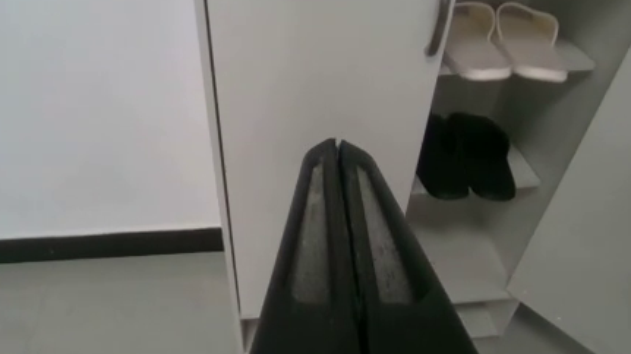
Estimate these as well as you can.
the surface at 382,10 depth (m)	0.47
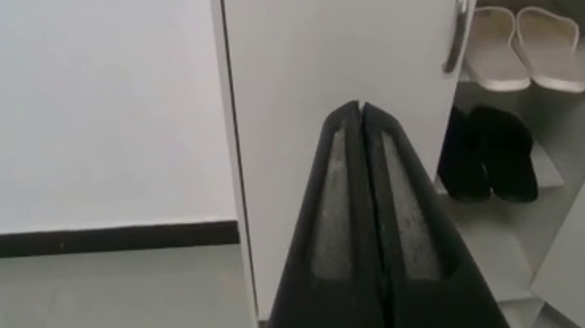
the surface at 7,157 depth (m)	0.95
